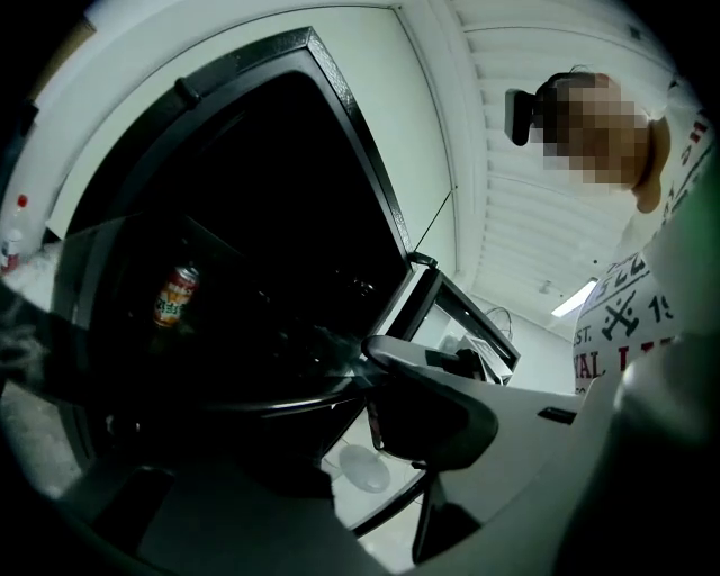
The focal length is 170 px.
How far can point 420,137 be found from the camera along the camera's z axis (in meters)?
0.921

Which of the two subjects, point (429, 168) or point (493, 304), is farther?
point (493, 304)

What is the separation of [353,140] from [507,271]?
132.40 inches

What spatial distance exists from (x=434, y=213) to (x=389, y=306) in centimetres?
149.5

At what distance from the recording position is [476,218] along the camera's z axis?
182.5cm

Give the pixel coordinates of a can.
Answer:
[173, 296]

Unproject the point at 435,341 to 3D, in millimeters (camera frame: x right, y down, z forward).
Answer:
(150, 110, 322)

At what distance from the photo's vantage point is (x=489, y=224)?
1955 mm

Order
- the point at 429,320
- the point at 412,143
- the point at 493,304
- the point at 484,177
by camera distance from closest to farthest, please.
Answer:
the point at 429,320 < the point at 412,143 < the point at 484,177 < the point at 493,304

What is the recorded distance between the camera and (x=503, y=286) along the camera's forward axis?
106.96 inches

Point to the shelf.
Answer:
[224,394]

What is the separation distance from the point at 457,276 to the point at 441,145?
2199mm

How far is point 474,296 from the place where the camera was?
137.33 inches

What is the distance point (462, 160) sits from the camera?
1250 mm

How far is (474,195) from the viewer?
5.078 feet

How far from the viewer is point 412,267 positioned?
31.5 cm

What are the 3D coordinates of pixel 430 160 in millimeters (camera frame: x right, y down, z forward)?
(533, -1000, 1097)

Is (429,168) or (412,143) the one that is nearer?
(412,143)

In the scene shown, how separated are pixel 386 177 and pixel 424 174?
1275 mm
